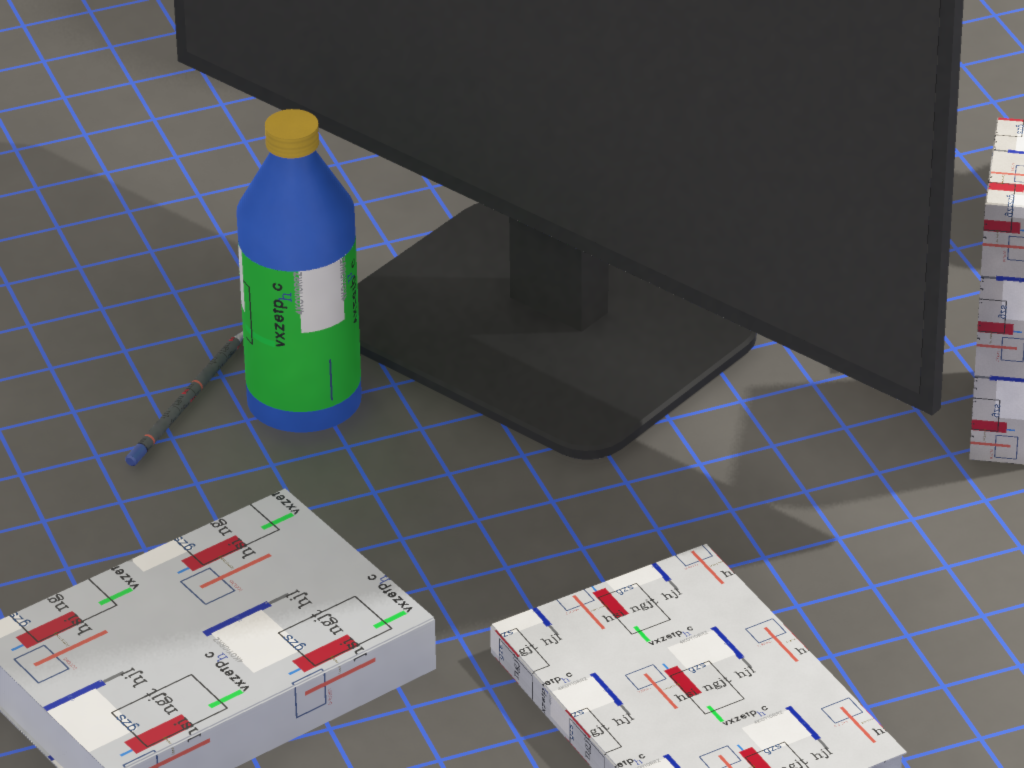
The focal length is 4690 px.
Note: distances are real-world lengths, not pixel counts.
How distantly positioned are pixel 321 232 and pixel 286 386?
0.352 feet

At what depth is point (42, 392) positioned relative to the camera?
274.9cm

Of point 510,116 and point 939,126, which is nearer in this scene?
point 939,126

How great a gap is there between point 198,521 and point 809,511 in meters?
0.346

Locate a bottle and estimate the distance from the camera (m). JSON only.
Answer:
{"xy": [298, 284], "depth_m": 2.652}

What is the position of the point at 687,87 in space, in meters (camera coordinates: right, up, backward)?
(0.097, 0.164, -2.596)

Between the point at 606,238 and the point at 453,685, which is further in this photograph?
the point at 606,238

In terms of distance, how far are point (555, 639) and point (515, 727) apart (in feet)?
0.187

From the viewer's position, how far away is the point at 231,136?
2.960 meters

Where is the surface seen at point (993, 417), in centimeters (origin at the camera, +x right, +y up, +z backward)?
(27.4, -1.9, -266.7)

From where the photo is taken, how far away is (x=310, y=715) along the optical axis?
2502 millimetres

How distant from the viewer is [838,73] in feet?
8.244

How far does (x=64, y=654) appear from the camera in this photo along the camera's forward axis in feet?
8.217

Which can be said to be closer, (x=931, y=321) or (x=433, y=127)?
(x=931, y=321)

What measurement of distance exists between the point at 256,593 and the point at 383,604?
7.0 centimetres

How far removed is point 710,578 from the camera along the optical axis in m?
2.575

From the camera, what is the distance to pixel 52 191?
2.914 meters

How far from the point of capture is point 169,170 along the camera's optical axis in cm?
293.1
